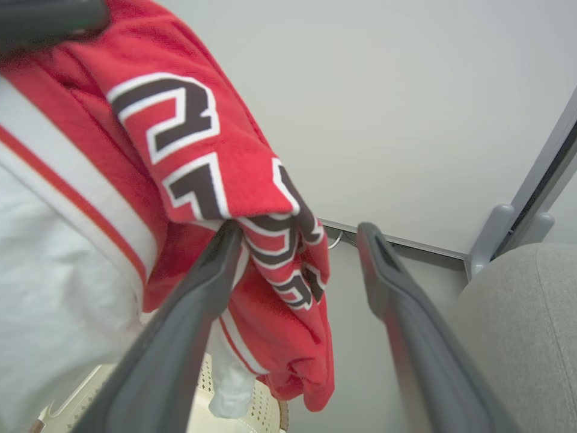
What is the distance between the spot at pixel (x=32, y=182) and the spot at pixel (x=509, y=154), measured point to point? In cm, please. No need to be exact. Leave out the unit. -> 69
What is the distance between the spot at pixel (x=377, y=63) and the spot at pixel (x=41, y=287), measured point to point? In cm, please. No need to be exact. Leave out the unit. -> 59
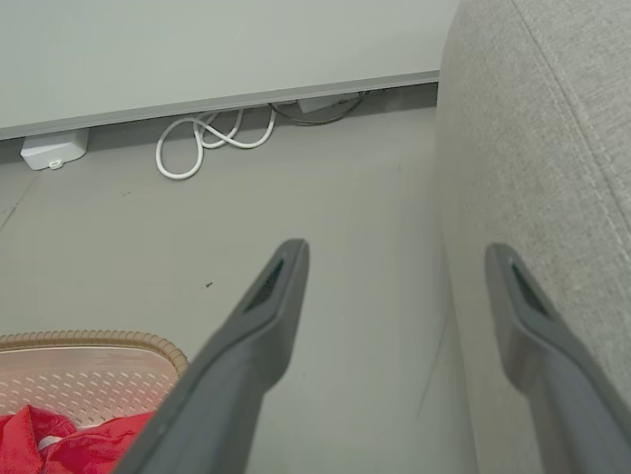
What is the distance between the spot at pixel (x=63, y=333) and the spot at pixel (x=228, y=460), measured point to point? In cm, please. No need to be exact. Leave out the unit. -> 36
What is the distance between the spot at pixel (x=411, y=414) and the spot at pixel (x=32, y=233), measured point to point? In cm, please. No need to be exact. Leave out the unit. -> 61
